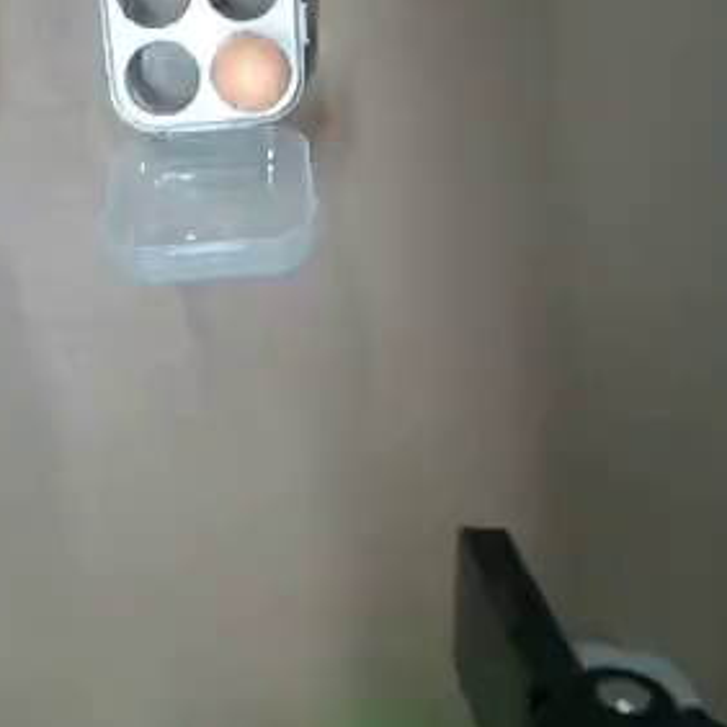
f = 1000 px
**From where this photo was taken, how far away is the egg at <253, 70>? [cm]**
50.9

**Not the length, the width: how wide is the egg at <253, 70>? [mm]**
37

